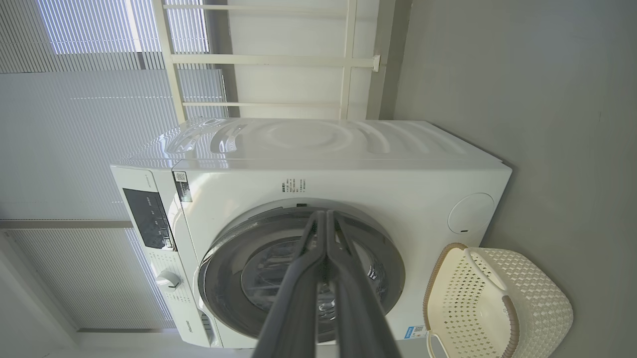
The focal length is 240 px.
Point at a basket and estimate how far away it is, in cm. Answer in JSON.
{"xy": [520, 310], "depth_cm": 33.9}
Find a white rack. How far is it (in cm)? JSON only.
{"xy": [173, 58], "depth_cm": 99.2}
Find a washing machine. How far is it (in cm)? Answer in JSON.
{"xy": [226, 184], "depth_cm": 45.6}
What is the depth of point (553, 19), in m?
0.412
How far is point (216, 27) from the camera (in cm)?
106.2
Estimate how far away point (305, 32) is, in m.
1.094
